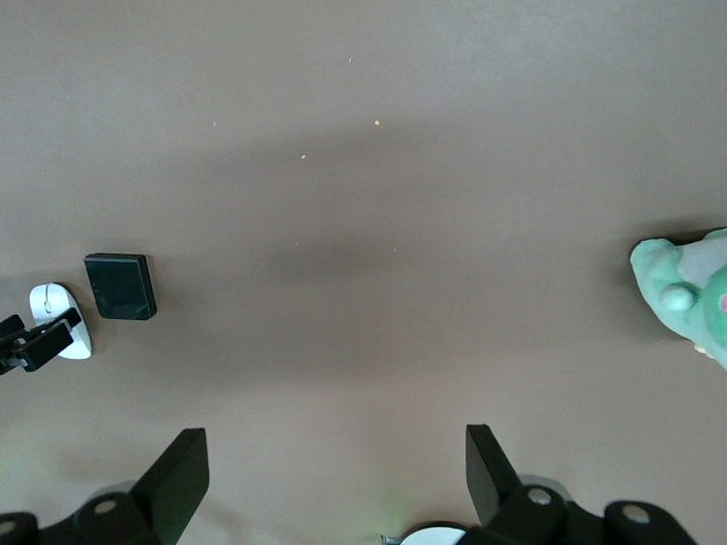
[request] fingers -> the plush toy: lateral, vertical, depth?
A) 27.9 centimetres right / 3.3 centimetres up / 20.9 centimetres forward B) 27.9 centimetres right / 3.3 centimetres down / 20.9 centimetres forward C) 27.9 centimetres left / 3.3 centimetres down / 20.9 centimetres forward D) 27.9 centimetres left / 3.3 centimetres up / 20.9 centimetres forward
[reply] A
